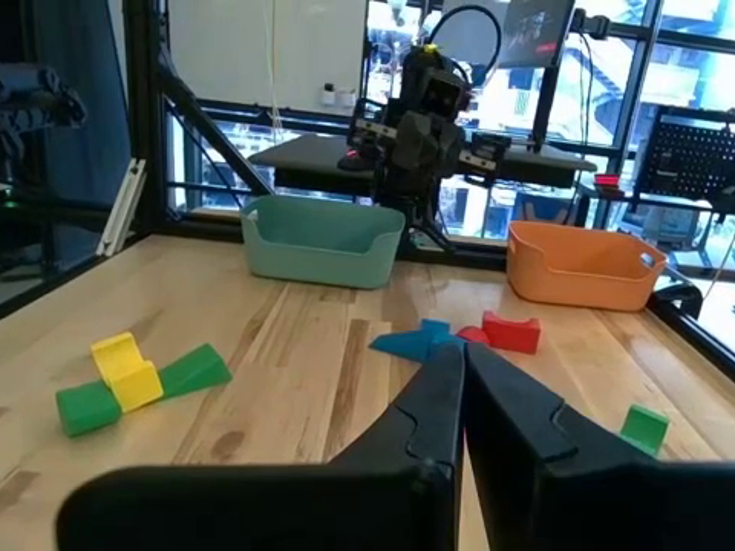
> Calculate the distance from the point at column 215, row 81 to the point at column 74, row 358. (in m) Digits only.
3.037
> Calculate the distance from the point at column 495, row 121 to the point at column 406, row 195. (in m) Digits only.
2.746
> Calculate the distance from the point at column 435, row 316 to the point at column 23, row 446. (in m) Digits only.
0.386
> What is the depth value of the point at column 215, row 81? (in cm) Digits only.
312.4
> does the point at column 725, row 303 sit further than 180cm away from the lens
yes
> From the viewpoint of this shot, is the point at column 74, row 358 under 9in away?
no
